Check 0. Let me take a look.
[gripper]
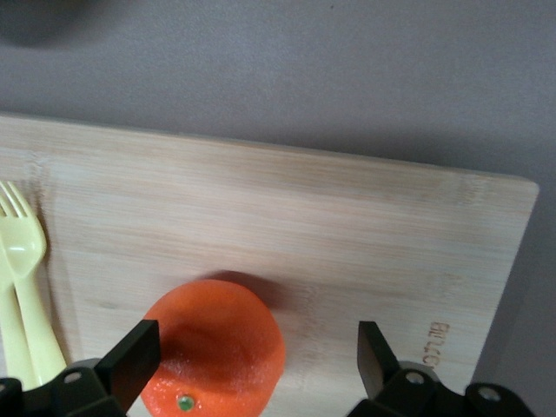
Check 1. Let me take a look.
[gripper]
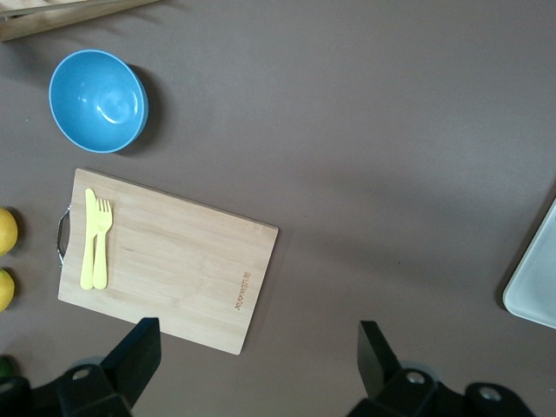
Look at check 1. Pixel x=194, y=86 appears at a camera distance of 49.4 cm.
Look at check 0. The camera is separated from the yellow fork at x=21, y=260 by 19.3 cm.
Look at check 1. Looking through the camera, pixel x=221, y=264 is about 54.2 cm away.
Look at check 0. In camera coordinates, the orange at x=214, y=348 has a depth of 14.6 cm.
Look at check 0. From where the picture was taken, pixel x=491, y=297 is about 18.1 cm away.
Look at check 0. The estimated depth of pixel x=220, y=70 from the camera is 17.3 cm.
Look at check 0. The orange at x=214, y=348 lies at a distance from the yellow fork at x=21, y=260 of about 13.3 cm.
